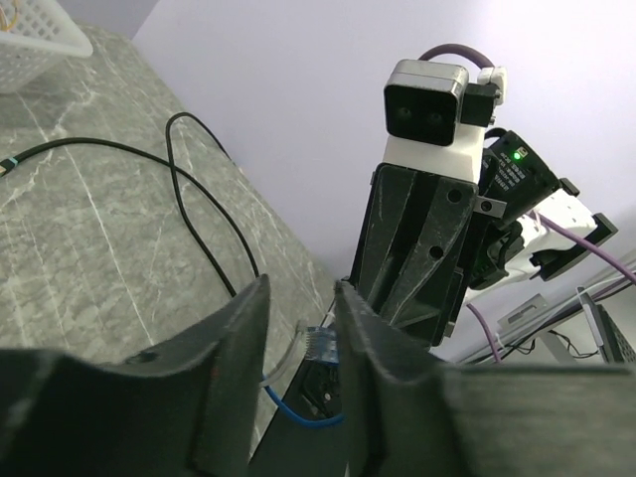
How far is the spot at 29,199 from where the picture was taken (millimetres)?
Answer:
379 millimetres
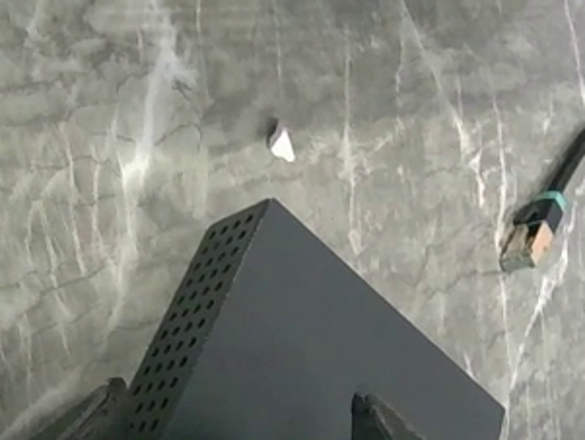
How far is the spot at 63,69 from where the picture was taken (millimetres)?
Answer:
182 millimetres
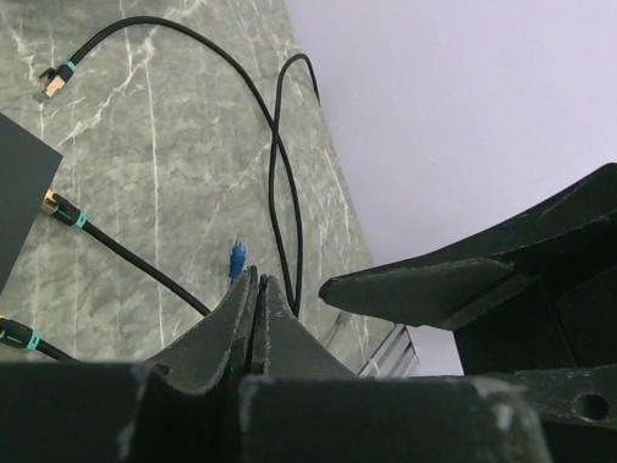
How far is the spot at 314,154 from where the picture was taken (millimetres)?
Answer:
710 millimetres
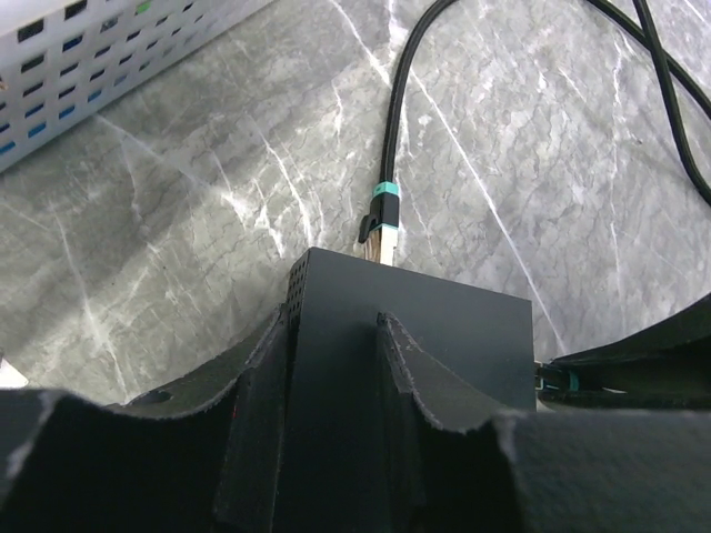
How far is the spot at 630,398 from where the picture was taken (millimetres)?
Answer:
157 millimetres
